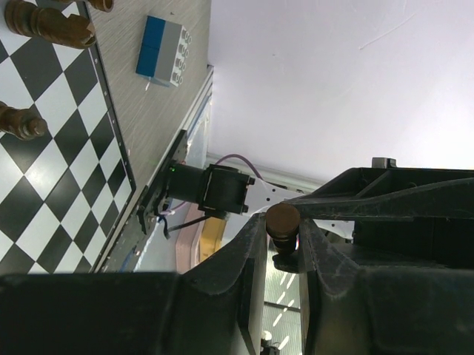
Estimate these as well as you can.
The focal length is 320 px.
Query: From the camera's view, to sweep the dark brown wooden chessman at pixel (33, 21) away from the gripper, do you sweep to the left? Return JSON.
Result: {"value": "yes"}
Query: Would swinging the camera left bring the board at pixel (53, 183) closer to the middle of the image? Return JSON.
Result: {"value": "yes"}
